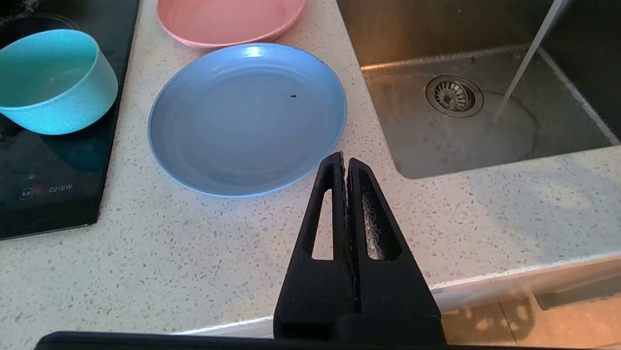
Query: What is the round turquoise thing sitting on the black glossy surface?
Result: A bowl
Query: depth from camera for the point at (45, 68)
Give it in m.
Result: Roughly 0.351 m
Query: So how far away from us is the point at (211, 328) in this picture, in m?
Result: Roughly 0.248 m
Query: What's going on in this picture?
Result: A black gripper reaches over a speckled kitchen counter holding a blue plate and a pink dish, with a turquoise bowl on a black cooktop to the left and a metal sink to the right.
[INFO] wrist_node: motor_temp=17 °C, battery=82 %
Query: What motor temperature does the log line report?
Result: 17 °C
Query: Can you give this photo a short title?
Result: Dishes on a kitchen counter
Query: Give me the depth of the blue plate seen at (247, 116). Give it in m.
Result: Roughly 0.346 m
